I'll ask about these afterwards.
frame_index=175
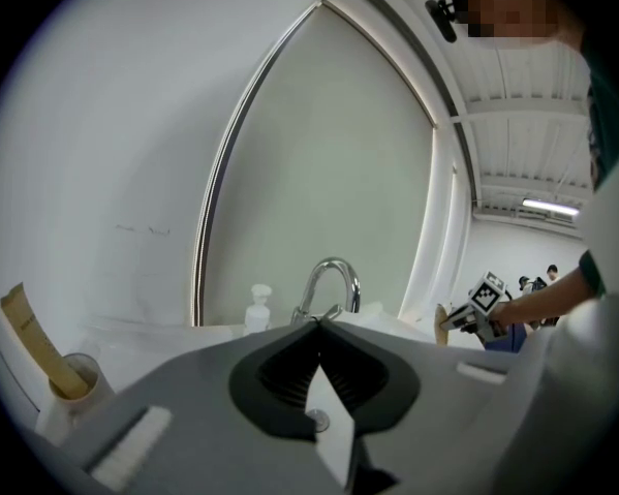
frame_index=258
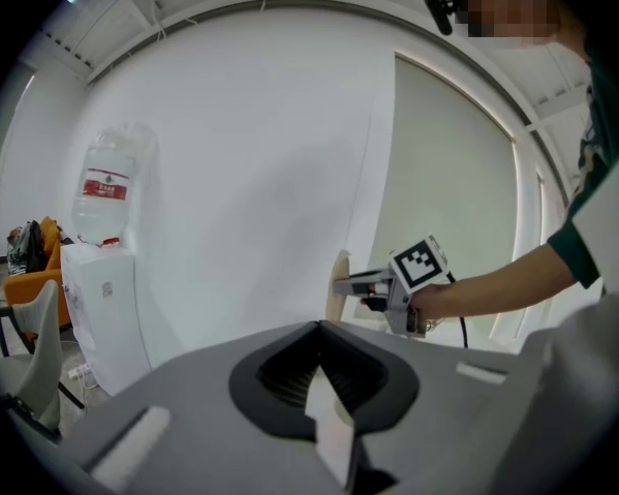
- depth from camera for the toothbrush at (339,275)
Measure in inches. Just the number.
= 11.8
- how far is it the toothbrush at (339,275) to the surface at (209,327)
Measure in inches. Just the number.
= 22.6
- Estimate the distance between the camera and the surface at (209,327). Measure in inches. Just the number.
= 20.6
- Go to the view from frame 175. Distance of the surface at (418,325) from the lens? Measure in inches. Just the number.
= 46.7
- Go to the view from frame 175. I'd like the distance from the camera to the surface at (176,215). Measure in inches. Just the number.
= 9.3
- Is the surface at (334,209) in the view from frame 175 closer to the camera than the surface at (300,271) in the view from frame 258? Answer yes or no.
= no
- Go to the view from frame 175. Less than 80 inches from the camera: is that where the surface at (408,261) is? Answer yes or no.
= yes
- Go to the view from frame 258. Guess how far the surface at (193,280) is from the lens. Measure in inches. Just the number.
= 20.0
